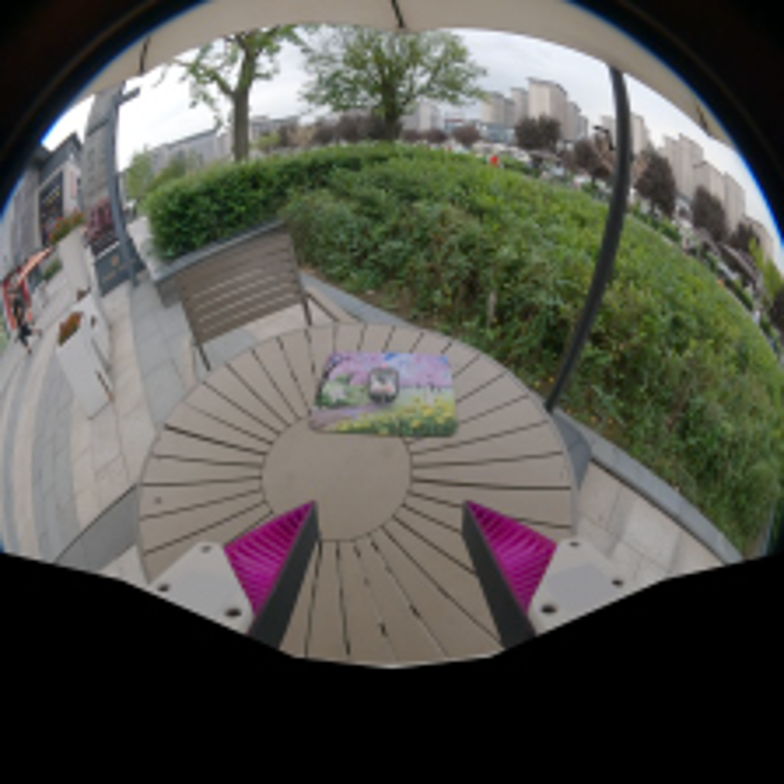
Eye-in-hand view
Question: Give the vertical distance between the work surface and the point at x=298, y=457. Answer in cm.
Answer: 0.0 cm

